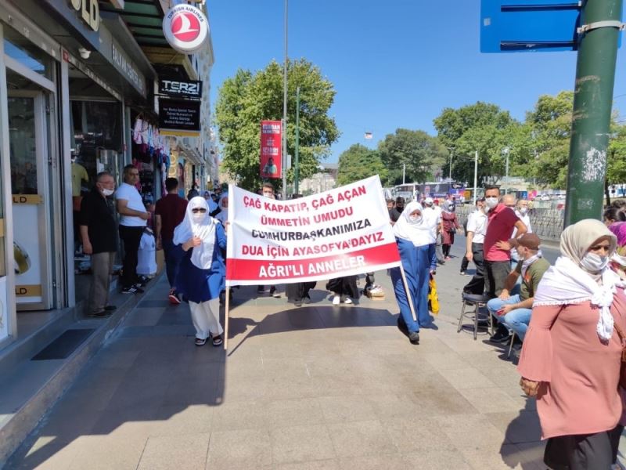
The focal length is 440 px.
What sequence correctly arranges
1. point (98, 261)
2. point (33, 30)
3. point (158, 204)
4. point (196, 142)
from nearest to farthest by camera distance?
point (33, 30) < point (98, 261) < point (158, 204) < point (196, 142)

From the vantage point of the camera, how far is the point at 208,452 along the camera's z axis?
293 cm

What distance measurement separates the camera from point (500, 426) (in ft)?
10.8

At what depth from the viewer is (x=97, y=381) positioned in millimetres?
4008

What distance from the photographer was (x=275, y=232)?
5070 mm

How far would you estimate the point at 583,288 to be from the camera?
2.20 m

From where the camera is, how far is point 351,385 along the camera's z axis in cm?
397

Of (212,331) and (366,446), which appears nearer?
(366,446)

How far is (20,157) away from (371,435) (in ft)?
15.8

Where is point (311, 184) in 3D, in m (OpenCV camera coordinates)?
(-0.27, -6.97, 60.62)

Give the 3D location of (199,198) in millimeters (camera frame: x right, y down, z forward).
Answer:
(-1220, -392, 4738)

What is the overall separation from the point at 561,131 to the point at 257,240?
1178 inches

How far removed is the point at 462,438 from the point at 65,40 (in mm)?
5644

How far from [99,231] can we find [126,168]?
5.29 feet

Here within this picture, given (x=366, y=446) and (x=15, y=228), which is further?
(x=15, y=228)

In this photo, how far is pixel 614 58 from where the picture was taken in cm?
283

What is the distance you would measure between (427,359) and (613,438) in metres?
2.19

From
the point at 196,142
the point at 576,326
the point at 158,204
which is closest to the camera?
the point at 576,326

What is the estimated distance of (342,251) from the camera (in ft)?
17.0

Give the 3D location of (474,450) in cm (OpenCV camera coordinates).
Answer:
(109, 146, 298)

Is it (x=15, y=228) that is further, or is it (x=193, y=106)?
(x=193, y=106)

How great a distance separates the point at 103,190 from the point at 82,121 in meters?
3.62

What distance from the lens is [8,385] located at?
11.1 ft
